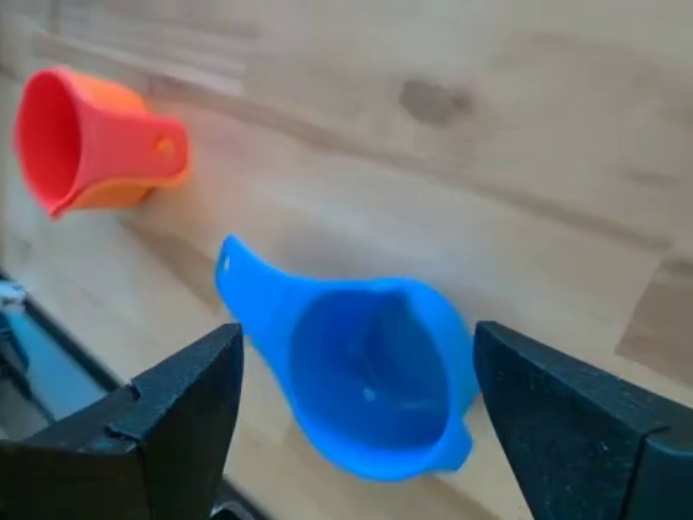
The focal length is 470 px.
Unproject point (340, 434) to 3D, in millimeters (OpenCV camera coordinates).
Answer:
(-3, 72, 194)

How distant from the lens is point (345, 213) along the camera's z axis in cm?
22.8

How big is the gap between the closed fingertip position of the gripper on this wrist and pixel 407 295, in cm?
6.1

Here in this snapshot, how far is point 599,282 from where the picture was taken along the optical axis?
0.573 feet

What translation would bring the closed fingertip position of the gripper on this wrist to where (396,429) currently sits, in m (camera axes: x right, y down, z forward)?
(0.017, 0.053, 0.088)

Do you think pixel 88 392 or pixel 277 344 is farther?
pixel 88 392

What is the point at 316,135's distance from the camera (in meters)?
0.23

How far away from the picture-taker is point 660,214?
16.3 cm

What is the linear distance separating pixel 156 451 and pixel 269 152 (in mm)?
206

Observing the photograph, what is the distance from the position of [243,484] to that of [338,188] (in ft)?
0.64

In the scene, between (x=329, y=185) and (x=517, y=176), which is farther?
(x=329, y=185)

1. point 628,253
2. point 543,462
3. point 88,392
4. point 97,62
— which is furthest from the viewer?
point 88,392

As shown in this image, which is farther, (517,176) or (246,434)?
(246,434)

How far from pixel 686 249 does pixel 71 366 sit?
431 mm

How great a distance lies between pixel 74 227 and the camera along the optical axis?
1.190ft

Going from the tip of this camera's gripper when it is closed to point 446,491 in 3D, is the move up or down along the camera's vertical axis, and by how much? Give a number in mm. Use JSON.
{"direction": "down", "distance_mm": 88}

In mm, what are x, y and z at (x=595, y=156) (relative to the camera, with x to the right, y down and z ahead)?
(88, -37, 171)

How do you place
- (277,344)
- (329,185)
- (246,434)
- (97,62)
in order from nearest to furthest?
(277,344), (329,185), (246,434), (97,62)

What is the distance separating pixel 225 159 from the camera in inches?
10.48

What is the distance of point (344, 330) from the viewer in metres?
0.21

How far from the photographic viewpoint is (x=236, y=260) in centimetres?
22.0

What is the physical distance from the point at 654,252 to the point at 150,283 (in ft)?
0.94

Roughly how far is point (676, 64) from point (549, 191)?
5.4 centimetres

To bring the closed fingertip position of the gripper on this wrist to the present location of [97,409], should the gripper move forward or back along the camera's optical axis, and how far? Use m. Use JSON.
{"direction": "back", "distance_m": 0.046}

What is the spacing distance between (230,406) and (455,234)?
0.441 ft

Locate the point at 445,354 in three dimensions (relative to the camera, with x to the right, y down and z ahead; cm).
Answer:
(3.4, 3.3, 16.4)

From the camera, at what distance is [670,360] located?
16.6cm
